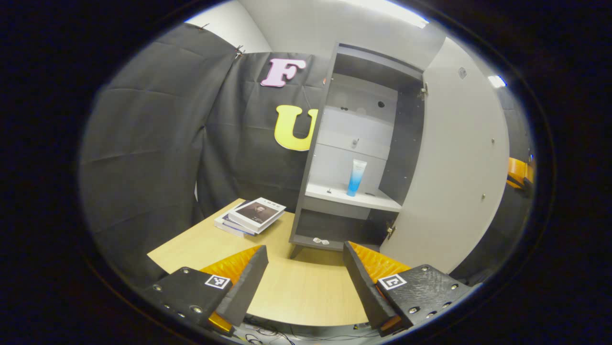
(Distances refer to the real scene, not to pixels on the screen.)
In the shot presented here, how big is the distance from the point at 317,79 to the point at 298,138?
25.89 inches

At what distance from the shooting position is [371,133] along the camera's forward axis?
2.701 ft

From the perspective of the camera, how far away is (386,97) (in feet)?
2.50

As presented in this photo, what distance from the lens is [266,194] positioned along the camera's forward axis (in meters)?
1.23

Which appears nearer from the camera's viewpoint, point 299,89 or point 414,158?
point 414,158

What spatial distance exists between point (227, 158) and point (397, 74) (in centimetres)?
138.1

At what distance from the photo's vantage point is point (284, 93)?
1122 mm

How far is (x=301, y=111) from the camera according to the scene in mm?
1117

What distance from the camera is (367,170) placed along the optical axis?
0.87 metres

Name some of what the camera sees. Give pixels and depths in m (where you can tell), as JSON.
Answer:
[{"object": "wooden table", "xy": [296, 287], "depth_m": 0.476}, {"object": "grey cabinet", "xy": [363, 62]}, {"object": "door", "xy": [454, 167]}]

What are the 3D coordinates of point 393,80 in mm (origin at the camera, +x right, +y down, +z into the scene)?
(494, -593, 583)

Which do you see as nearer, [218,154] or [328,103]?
[328,103]

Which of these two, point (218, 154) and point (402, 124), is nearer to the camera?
point (402, 124)

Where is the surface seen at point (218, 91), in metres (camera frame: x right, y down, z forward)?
(-0.822, -0.902, 1.086)

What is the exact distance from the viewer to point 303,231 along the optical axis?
0.71 m

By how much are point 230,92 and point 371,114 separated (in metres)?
1.21

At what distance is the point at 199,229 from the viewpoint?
66.7 centimetres

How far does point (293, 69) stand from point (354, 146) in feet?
3.36
